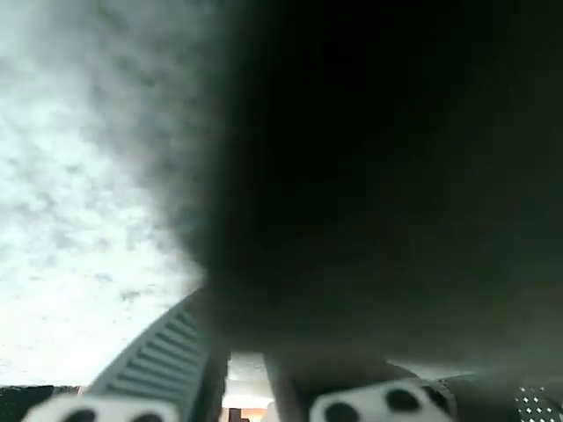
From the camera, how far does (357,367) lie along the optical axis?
9.0 cm

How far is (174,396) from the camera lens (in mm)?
79

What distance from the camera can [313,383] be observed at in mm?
86

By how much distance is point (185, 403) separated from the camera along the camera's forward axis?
0.078 meters
